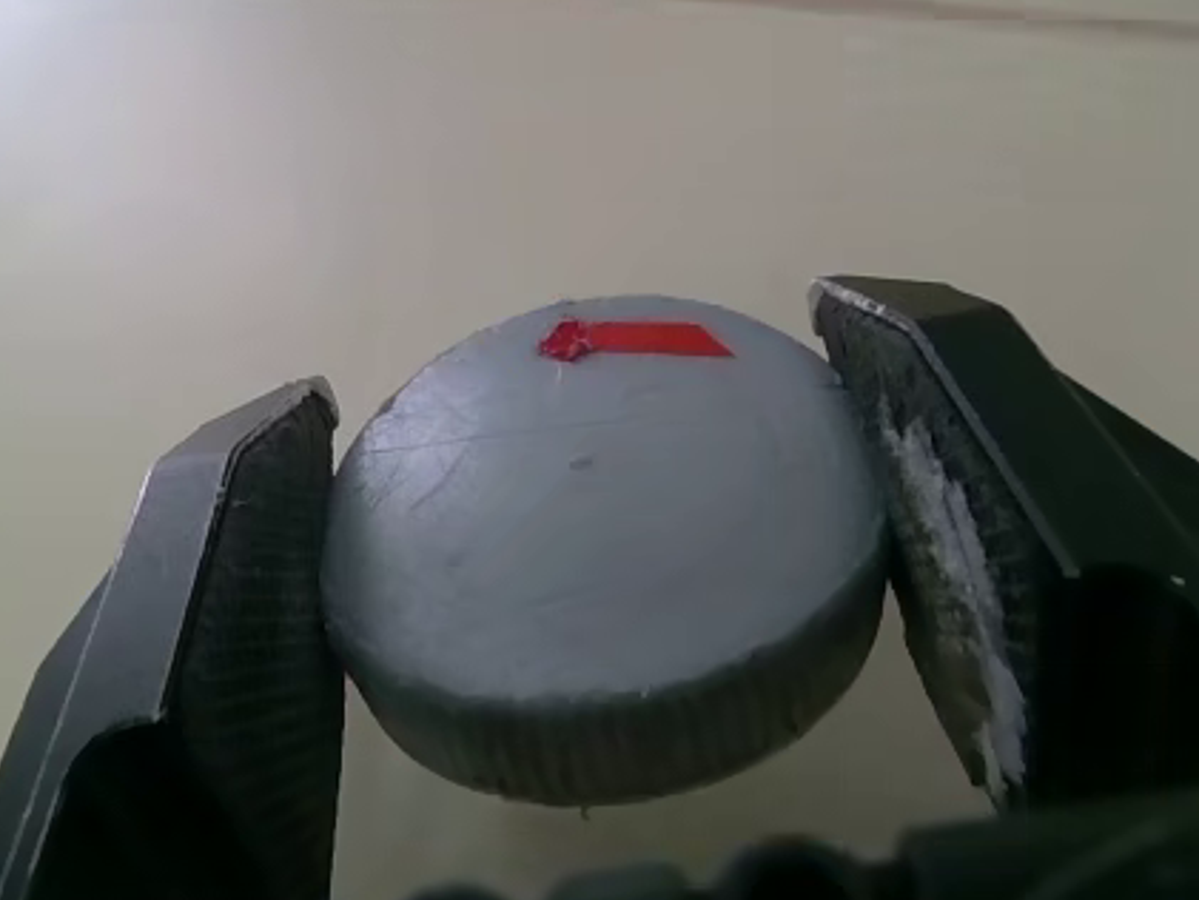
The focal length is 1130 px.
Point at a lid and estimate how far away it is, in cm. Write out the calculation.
Pixel: (599, 542)
Edge pixels: (334, 642), (869, 464)
Size in pixels = sqrt((869 - 334)^2 + (642 - 464)^2) = 564 px
Physical size ≈ 4.2 cm
Depth = focal length * physical size / size in pixels = 1130 * 4.2 / 564 = 8.4 cm
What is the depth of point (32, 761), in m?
0.062
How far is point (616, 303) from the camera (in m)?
0.105
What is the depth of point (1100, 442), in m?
0.066
